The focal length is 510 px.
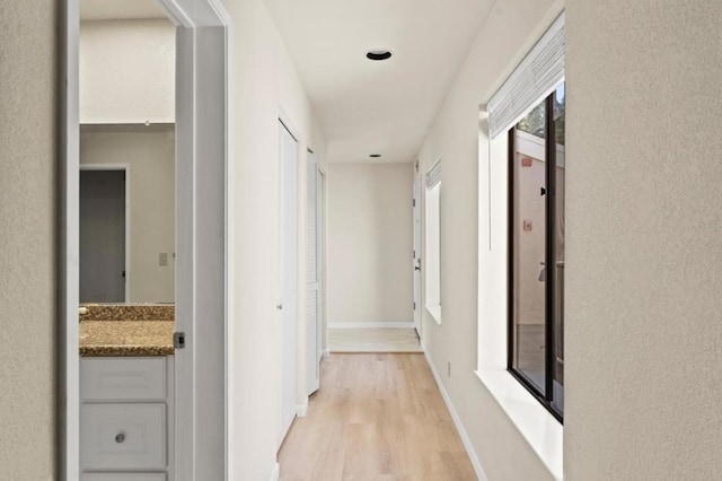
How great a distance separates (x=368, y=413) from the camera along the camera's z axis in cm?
396

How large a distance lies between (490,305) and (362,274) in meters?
5.11

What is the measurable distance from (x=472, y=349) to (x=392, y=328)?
4.78 meters

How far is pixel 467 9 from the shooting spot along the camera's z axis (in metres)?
2.52

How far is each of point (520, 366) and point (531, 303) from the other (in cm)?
41

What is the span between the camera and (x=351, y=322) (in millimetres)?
7887

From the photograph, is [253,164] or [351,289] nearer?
[253,164]

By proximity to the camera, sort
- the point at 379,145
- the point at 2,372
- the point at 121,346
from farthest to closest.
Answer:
1. the point at 379,145
2. the point at 121,346
3. the point at 2,372

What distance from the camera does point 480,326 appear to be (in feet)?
9.31

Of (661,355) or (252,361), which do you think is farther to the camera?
(252,361)

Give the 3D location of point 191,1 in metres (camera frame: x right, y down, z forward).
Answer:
(-0.53, -0.75, 1.60)

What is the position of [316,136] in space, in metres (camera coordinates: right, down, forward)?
(-0.42, -0.98, 4.79)

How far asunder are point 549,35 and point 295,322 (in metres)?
2.69

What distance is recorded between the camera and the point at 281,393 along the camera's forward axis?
10.8ft

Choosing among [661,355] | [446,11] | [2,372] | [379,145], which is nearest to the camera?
[2,372]

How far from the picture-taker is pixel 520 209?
8.87ft

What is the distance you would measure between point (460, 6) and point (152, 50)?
155cm

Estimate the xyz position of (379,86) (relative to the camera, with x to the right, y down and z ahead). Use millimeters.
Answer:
(140, -1159, 3834)

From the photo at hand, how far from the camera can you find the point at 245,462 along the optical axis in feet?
7.02

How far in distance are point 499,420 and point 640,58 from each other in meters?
1.79

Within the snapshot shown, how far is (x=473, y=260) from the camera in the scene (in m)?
3.03

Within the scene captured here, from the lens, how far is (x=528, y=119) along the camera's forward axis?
251 cm

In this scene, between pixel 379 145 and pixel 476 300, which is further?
pixel 379 145
